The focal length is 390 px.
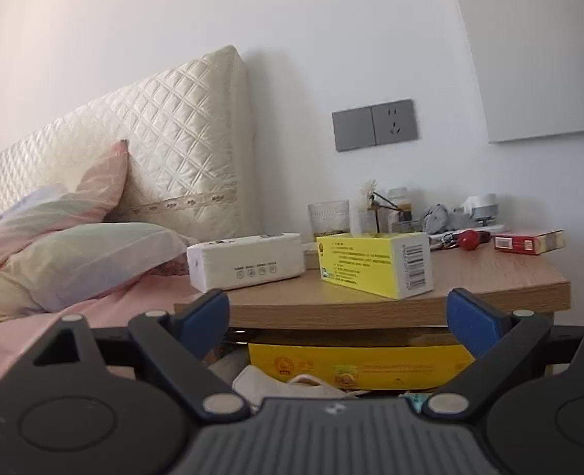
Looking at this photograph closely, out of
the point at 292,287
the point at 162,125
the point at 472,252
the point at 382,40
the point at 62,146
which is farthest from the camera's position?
the point at 62,146

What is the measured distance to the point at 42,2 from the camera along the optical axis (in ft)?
4.024

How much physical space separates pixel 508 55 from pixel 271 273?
609 mm

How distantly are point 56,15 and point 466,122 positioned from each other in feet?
5.158

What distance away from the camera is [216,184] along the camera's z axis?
0.765 m

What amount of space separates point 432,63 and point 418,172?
230 millimetres

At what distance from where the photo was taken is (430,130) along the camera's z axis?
28.03 inches

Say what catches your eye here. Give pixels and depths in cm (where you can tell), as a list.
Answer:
- red packet [529,242]: 37.8 cm
- yellow carton [356,364]: 37.4 cm
- yellow box [376,261]: 33.0 cm
- white tissue pack [244,258]: 46.7 cm
- glass [329,217]

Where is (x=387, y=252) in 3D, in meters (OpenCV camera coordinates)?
(0.079, 0.013, 0.313)

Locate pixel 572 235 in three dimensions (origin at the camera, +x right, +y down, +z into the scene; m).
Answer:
(0.550, 0.009, 0.616)

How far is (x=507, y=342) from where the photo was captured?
0.072 meters

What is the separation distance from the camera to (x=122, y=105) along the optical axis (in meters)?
0.873

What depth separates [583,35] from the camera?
0.524m

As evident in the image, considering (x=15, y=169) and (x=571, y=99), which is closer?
(x=571, y=99)

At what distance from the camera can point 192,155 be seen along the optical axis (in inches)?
30.48

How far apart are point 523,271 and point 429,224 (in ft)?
1.094

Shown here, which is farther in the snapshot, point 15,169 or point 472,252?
point 15,169

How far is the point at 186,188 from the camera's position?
0.779 meters
